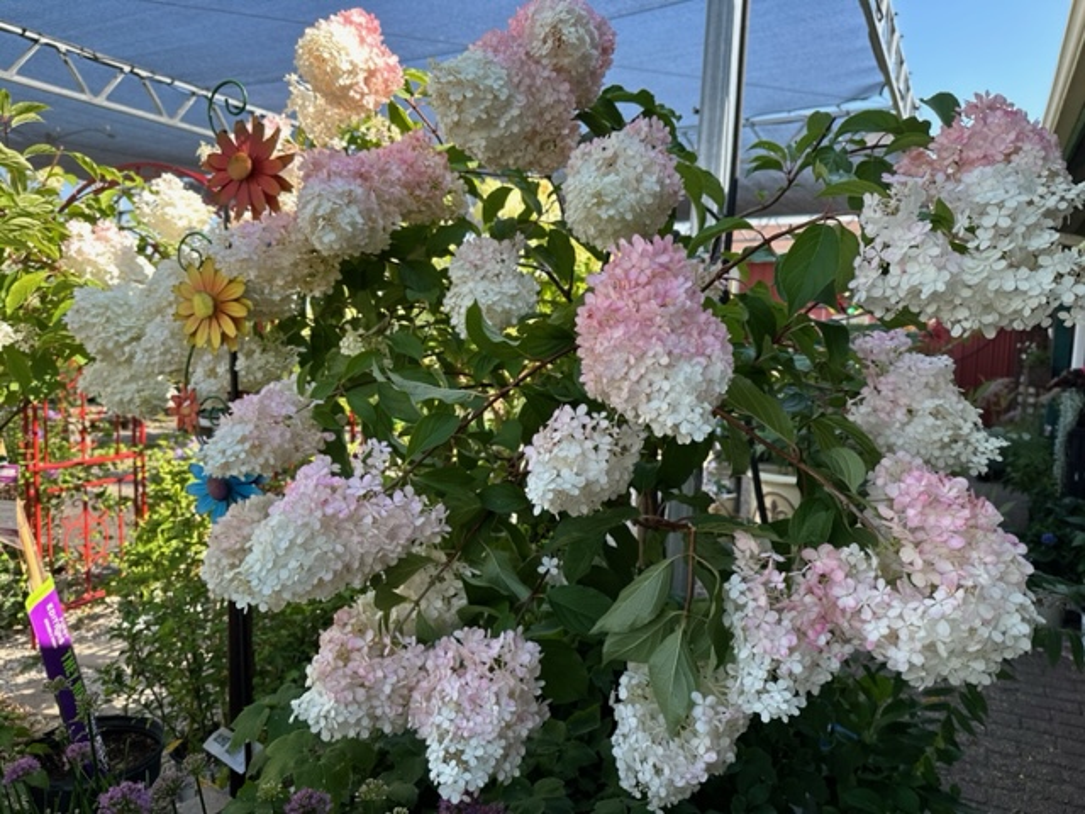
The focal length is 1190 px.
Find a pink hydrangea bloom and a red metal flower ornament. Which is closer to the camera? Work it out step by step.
Pink hydrangea bloom: pixel (329, 535), depth ~ 107.4 cm
Red metal flower ornament: pixel (248, 170), depth ~ 134.8 cm
Comparison: 107.4 < 134.8
Closer to the camera: pink hydrangea bloom
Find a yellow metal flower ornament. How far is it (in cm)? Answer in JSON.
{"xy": [212, 307], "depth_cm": 130.9}
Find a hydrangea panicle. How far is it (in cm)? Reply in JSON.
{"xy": [653, 341], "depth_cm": 98.6}
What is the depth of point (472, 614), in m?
1.209
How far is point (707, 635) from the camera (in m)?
1.061
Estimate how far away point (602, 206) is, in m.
1.182
